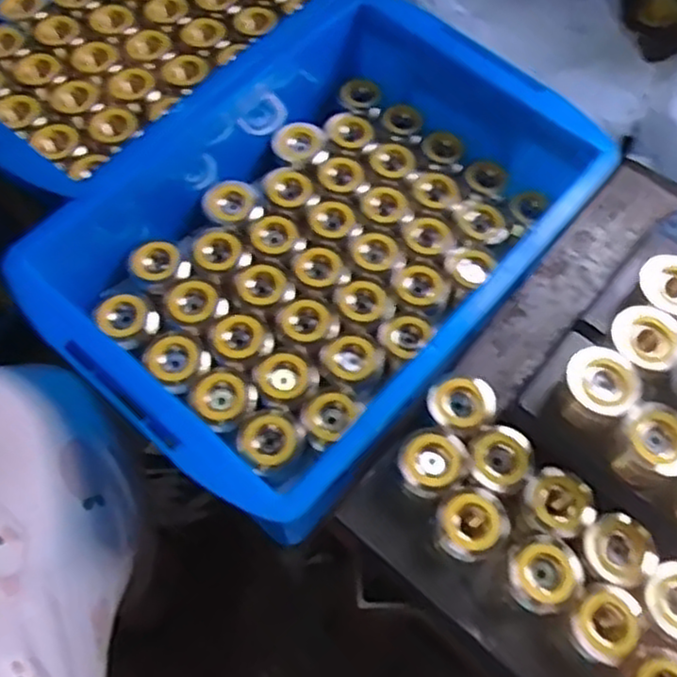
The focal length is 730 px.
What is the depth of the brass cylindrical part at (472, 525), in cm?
44.4
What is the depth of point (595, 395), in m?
0.414
